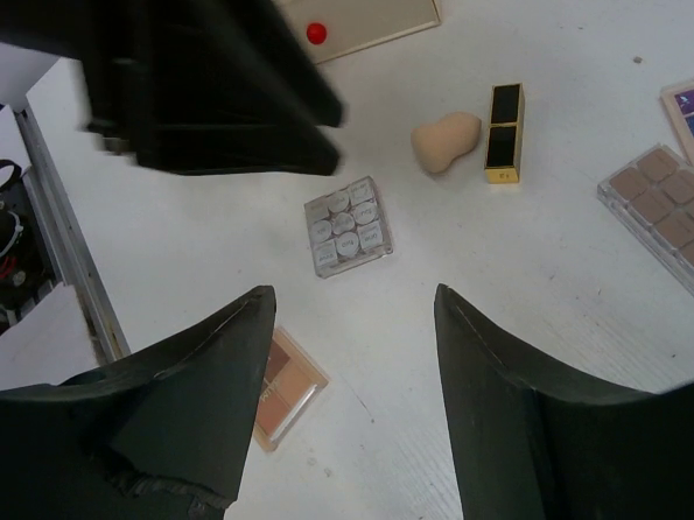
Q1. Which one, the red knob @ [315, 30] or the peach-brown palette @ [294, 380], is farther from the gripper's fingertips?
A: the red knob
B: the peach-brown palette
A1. A: the red knob

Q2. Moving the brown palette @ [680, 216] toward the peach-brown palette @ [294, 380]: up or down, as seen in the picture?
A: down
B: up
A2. A: down

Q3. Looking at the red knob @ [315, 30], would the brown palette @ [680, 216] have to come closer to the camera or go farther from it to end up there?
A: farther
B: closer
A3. A: farther

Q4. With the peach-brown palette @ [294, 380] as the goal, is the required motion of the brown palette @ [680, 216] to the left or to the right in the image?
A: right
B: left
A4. B: left

